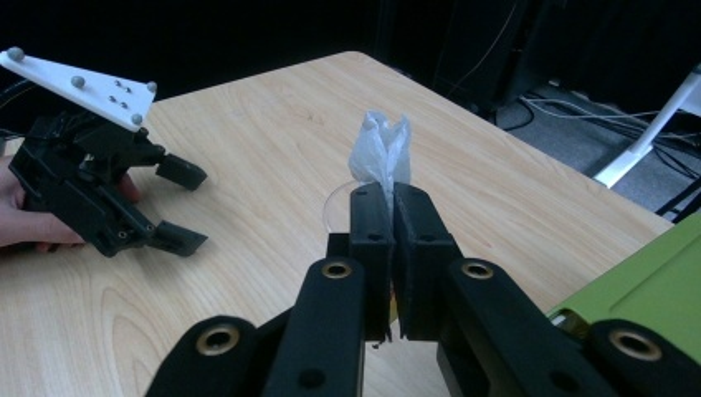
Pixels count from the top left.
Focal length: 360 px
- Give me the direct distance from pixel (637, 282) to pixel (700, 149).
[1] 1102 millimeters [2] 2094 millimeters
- 2
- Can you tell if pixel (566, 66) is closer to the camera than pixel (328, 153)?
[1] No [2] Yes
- 1
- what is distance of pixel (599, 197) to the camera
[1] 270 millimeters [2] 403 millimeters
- 2
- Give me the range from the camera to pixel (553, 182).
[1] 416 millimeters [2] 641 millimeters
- 1
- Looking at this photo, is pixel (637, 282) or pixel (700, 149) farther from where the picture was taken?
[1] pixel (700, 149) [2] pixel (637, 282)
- 1
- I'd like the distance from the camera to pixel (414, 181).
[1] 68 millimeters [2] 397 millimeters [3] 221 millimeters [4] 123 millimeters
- 2
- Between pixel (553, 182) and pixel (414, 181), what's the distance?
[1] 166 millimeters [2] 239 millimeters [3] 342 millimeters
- 1
